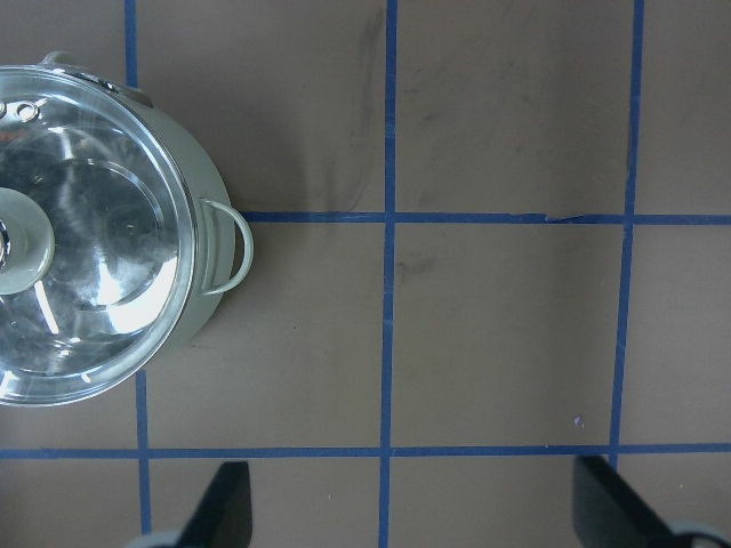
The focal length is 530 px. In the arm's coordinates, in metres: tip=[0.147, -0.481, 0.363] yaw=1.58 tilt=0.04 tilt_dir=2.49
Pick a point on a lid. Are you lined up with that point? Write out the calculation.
Lid: at (91, 250)
Spot straight below the gripper: (372, 311)
Error right in the picture ≈ -0.212 m
Error up in the picture ≈ 0.067 m
Picture right, in the arm's axes = (cos(yaw), sin(yaw)) = (cos(1.58), sin(1.58)) = (-0.009, 1.000)
Picture up, in the arm's axes = (-sin(yaw), cos(yaw)) = (-1.000, -0.009)
Move = error right × picture right + error up × picture up = -0.212 × (-0.009, 1.000) + 0.067 × (-1.000, -0.009) = (-0.065, -0.213) m
Target = tip + move = (0.147, -0.481) + (-0.065, -0.213) = (0.082, -0.694) m
Length of the move = √((-0.065)² + (-0.213)²) = 0.223 m
Lined up (within 0.02 m)? 0.223 ≥ 0.02, so no
